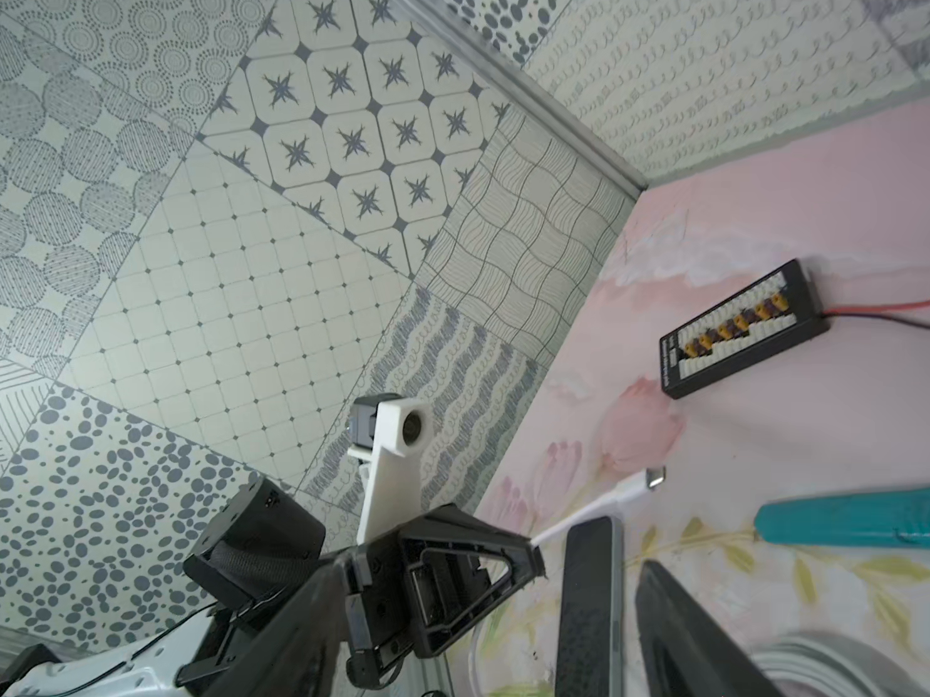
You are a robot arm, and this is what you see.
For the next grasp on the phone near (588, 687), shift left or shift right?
Right.
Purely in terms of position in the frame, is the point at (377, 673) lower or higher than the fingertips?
Lower.
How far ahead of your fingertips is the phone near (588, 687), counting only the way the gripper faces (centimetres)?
13.0 cm.
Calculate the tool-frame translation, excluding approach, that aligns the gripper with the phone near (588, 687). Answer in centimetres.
Right 8.3 cm and down 29.7 cm.
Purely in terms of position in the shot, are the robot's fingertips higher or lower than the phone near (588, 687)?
Higher.
